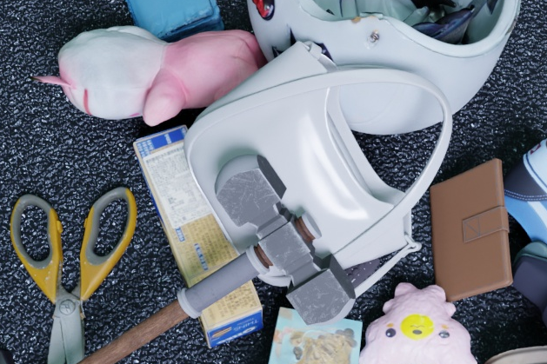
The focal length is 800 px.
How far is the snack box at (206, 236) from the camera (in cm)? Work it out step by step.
Edges: (159, 132), (240, 336)
True size ≈ 20.5 cm
Size in the image = √((240 − 159)² + (336 − 132)²) = 219 px
Distance from the camera = focal length × true size / size in the image = 800 × 20.5 / 219 = 74.9 cm
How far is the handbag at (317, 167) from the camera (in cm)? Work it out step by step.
Edges: (194, 123), (423, 196)
True size ≈ 20.2 cm
Size in the image = √((423 − 194)² + (196 − 123)²) = 240 px
Distance from the camera = focal length × true size / size in the image = 800 × 20.2 / 240 = 67.3 cm
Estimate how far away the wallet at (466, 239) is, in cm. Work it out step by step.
Edges: (465, 171), (475, 295)
True size ≈ 11.4 cm
Size in the image = √((475 − 465)² + (295 − 171)²) = 124 px
Distance from the camera = focal length × true size / size in the image = 800 × 11.4 / 124 = 73.5 cm
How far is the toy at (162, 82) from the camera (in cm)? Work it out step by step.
Edges: (34, 76), (240, 82)
True size ≈ 20.1 cm
Size in the image = √((240 − 34)² + (82 − 76)²) = 206 px
Distance from the camera = focal length × true size / size in the image = 800 × 20.1 / 206 = 78.1 cm
